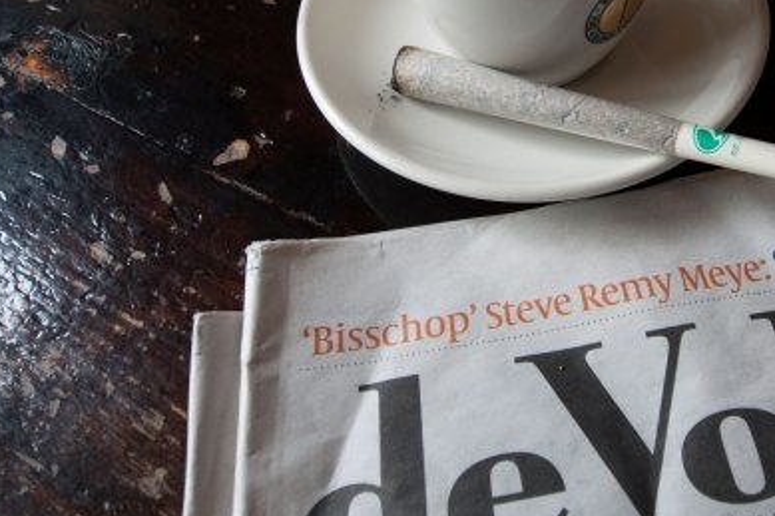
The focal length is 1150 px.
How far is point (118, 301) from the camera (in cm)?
25.1
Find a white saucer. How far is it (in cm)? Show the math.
Position in the image: (516, 158)
Endpoints: (305, 82), (768, 46)
Span in pixels = √((768 - 305)² + (82 - 46)²) = 464 px
True span ≈ 11.3 cm
Depth = focal length × true span / span in pixels = 1150 × 11.3 / 464 = 28.0 cm
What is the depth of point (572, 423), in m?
0.23
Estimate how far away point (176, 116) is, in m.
0.28
